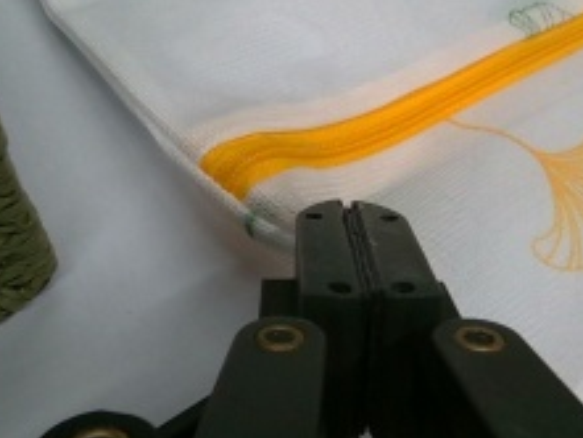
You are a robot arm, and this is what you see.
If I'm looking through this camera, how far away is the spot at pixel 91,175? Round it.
about 5 inches

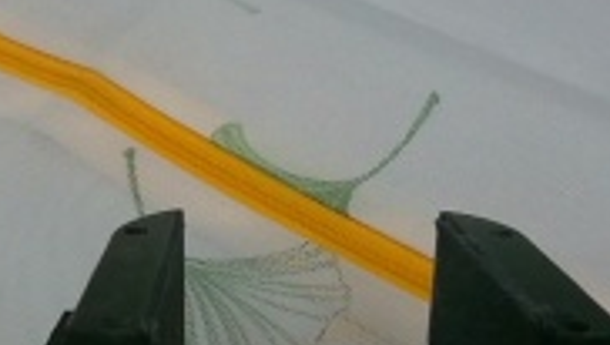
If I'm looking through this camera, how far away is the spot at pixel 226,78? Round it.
about 7 inches

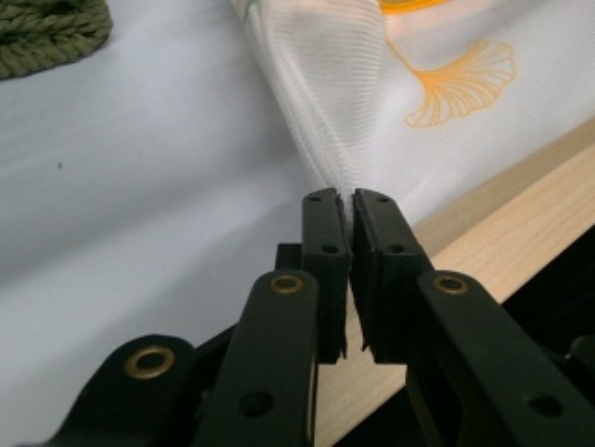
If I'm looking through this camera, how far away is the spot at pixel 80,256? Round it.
about 4 inches

